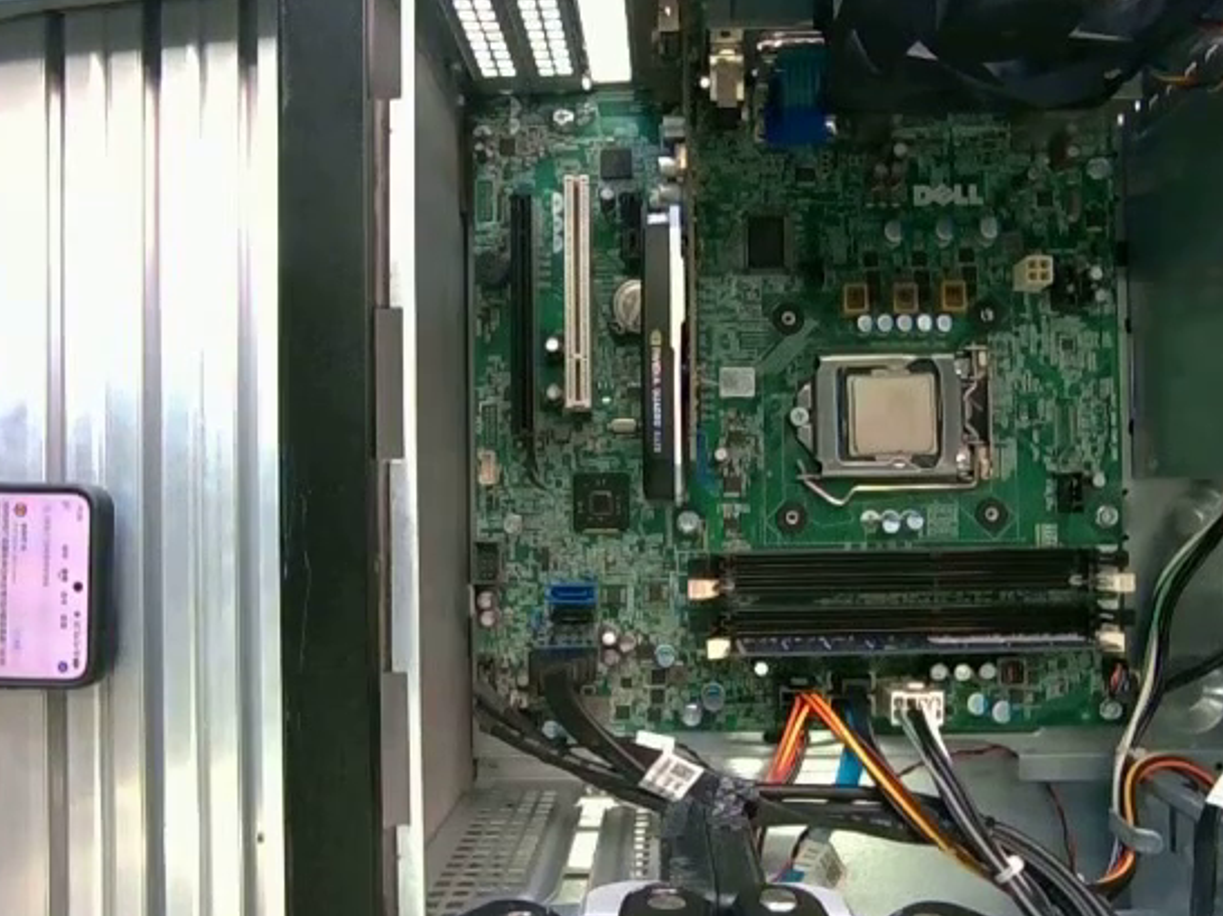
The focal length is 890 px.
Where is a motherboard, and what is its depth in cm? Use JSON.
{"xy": [832, 390], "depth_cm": 33.1}
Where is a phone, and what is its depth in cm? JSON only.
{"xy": [14, 583], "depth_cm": 34.5}
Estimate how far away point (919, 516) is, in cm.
32.6
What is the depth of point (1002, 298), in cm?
33.4
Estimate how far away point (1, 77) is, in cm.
36.1
